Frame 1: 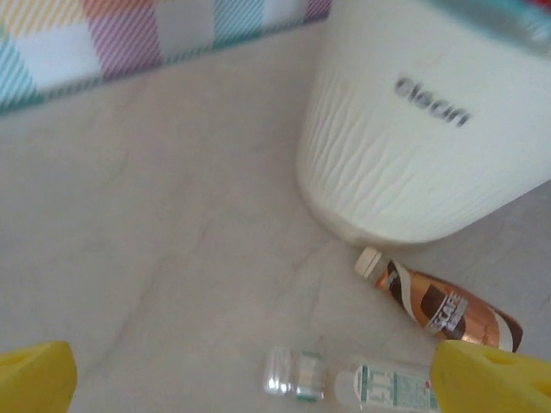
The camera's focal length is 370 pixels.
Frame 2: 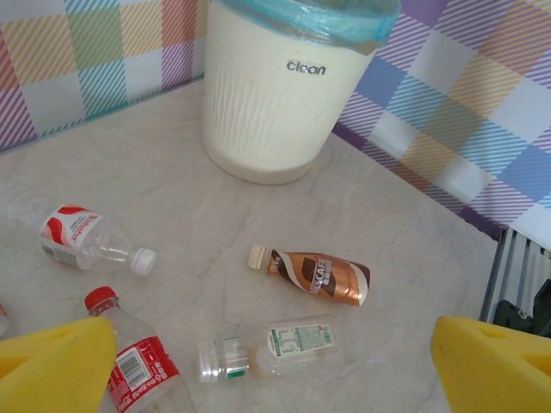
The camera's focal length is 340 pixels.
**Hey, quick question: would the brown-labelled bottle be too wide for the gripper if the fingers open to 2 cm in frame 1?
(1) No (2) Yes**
2

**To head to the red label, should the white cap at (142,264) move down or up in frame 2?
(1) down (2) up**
1

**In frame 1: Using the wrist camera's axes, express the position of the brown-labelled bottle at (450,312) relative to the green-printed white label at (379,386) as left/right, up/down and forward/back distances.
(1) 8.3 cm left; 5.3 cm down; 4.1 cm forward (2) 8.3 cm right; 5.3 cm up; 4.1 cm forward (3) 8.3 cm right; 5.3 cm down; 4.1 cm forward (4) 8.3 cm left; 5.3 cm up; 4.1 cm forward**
2

